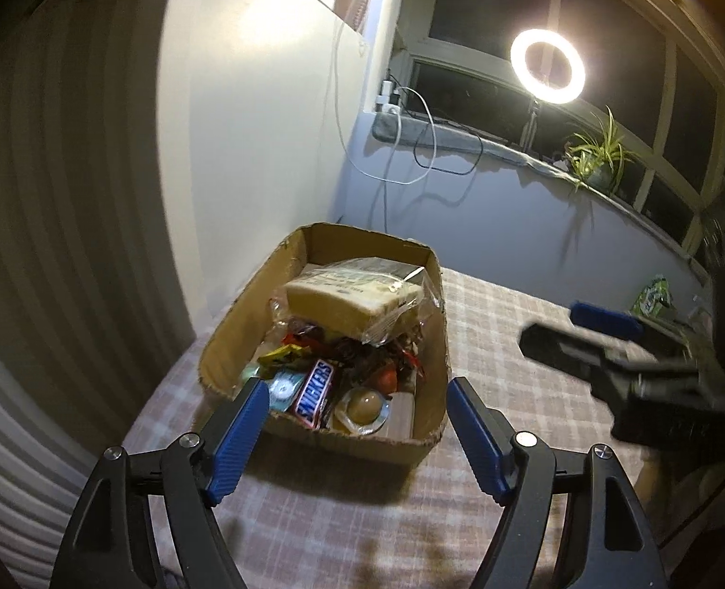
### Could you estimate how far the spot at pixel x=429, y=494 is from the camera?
177 millimeters.

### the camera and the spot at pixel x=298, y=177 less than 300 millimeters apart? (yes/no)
No.

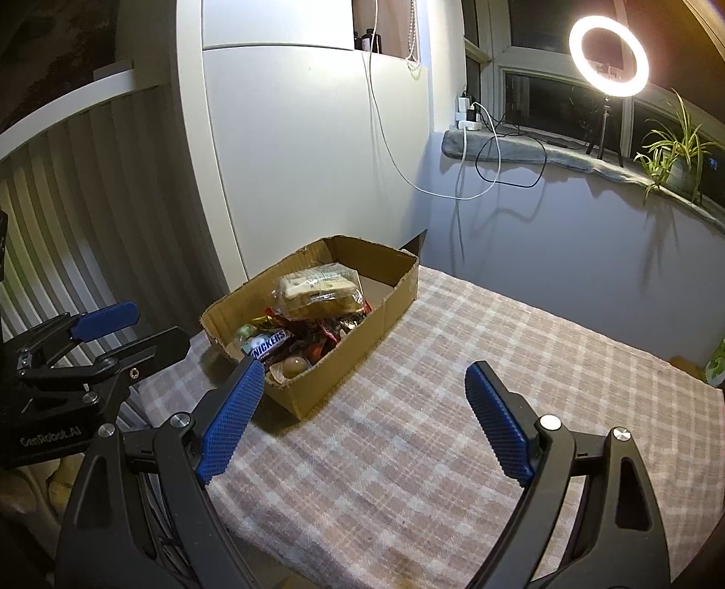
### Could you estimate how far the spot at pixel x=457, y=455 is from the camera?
224 millimeters.

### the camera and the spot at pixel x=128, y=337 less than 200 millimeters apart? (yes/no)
No.

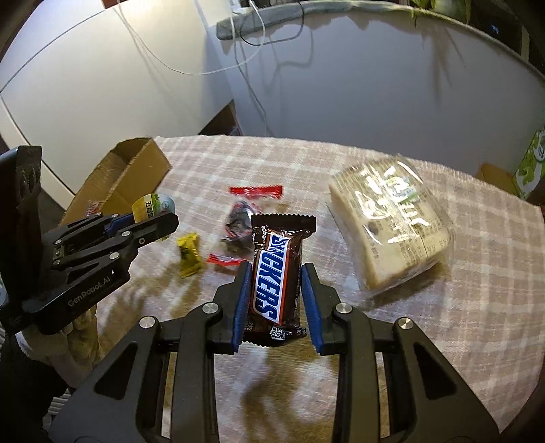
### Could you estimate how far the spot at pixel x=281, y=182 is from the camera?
236 millimeters.

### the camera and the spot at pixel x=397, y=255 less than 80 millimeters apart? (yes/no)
No.

